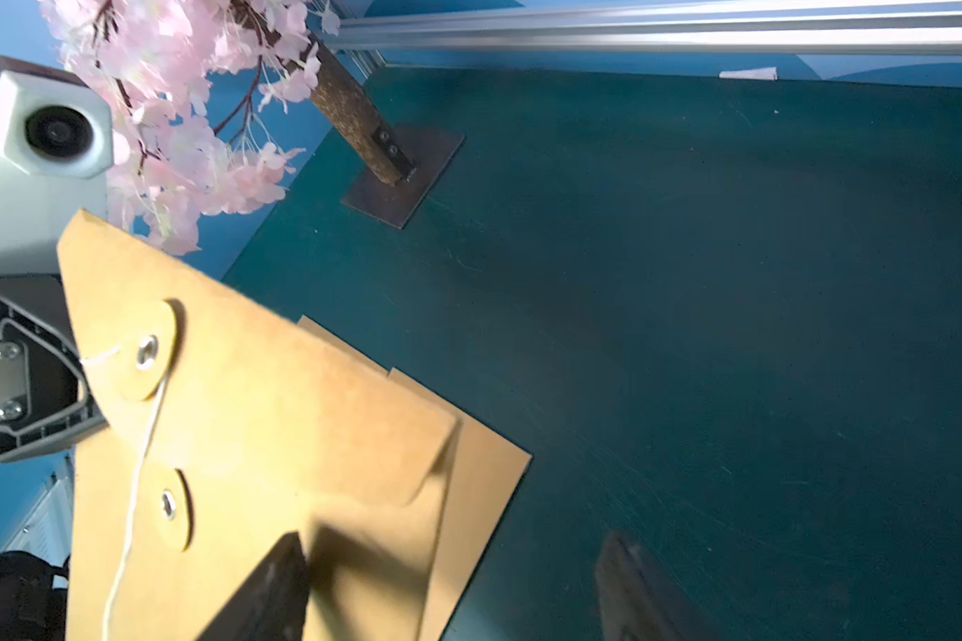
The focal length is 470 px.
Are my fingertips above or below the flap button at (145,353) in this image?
Below
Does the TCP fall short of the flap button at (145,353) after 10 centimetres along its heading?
No
